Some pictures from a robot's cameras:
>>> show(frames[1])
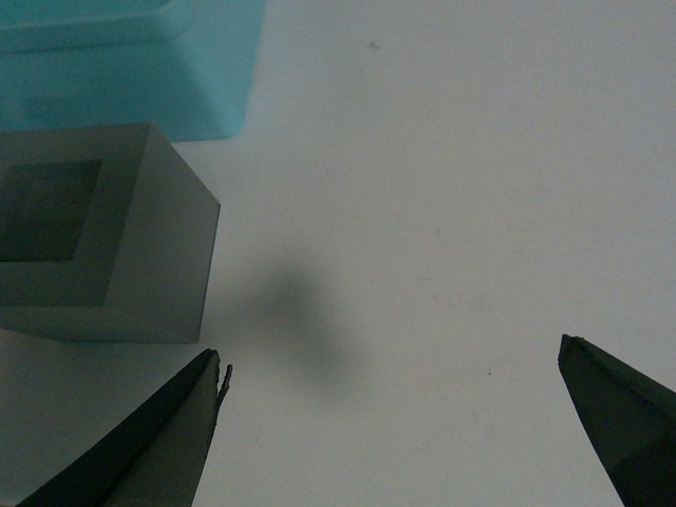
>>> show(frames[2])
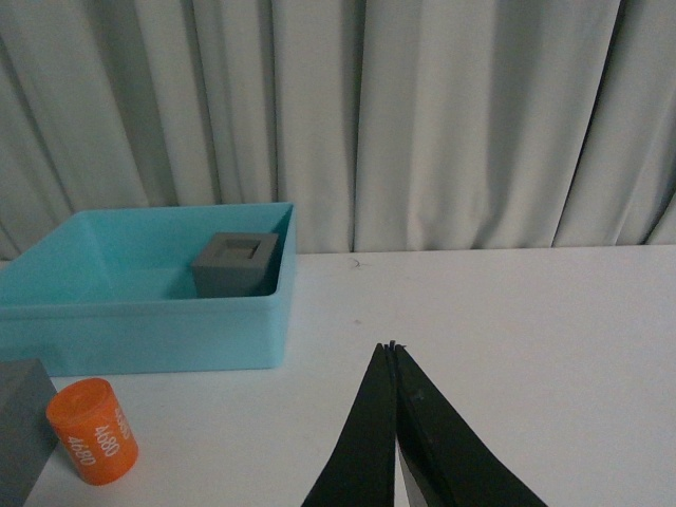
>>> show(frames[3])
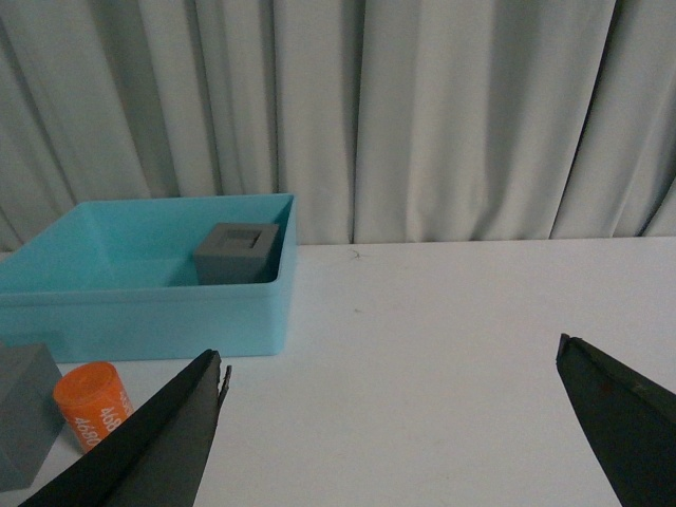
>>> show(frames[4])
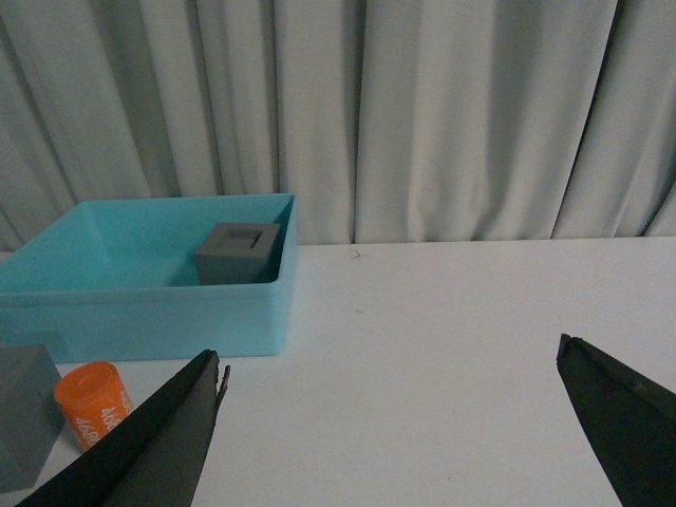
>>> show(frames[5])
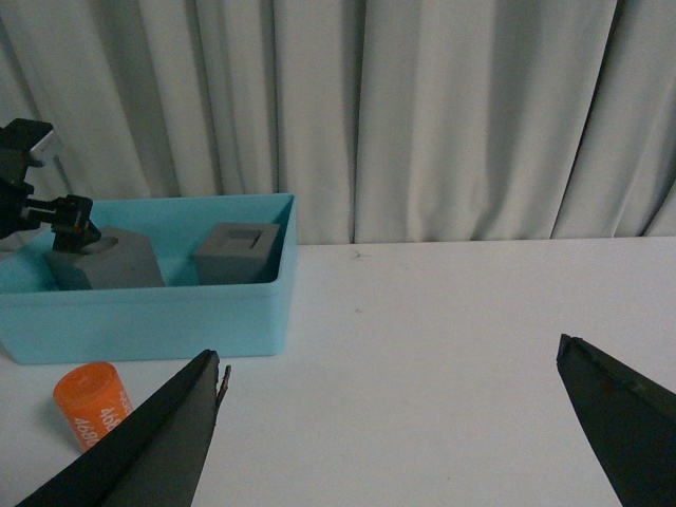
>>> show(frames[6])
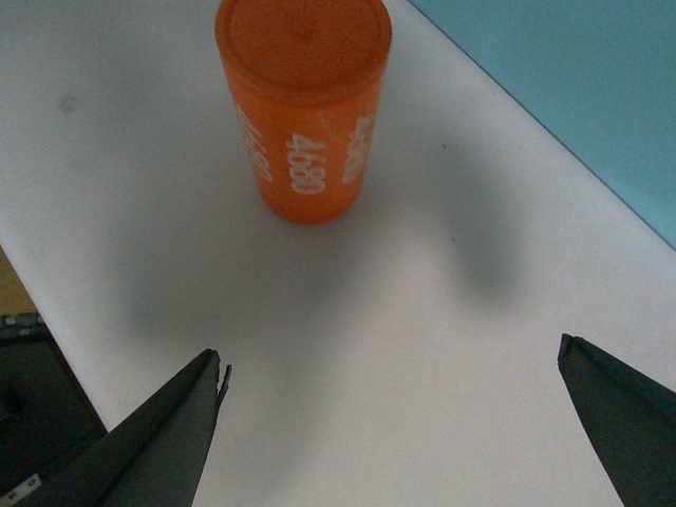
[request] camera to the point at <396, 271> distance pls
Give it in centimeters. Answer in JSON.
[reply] {"value_cm": 17.7}
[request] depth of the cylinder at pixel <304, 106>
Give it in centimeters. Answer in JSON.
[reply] {"value_cm": 10.6}
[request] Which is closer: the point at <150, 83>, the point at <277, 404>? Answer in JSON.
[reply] {"value": "point at <277, 404>"}
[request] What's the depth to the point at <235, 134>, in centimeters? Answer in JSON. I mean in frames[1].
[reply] {"value_cm": 29.5}
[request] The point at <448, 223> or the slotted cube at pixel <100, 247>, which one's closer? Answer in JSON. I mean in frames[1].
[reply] {"value": "slotted cube at pixel <100, 247>"}
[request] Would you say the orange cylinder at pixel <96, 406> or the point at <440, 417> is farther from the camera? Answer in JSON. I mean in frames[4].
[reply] {"value": "point at <440, 417>"}
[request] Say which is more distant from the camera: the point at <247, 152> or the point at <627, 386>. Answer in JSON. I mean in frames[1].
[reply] {"value": "point at <247, 152>"}
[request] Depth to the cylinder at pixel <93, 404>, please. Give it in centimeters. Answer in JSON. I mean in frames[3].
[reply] {"value_cm": 32.9}
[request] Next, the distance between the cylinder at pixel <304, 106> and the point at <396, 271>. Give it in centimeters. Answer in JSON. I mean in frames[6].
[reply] {"value_cm": 8.9}
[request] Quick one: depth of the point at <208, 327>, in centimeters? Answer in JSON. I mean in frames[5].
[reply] {"value_cm": 44.9}
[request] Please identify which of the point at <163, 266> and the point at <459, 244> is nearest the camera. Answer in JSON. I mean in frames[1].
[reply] {"value": "point at <163, 266>"}
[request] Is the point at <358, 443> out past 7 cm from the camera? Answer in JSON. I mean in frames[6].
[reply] {"value": true}
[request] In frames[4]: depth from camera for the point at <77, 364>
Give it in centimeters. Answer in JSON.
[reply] {"value_cm": 47.3}
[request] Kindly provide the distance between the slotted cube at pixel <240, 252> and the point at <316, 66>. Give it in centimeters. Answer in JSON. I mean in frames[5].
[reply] {"value_cm": 26.0}
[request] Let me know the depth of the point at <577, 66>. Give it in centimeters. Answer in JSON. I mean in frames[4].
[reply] {"value_cm": 54.1}
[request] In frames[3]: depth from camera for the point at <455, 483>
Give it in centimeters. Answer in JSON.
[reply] {"value_cm": 34.8}
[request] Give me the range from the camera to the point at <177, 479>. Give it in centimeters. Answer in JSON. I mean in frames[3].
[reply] {"value_cm": 7.9}
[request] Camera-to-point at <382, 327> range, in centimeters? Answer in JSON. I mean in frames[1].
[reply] {"value_cm": 23.2}
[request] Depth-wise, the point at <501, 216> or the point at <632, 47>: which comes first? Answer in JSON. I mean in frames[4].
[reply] {"value": "point at <632, 47>"}
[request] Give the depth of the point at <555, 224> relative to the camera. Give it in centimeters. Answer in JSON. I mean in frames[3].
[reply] {"value_cm": 69.5}
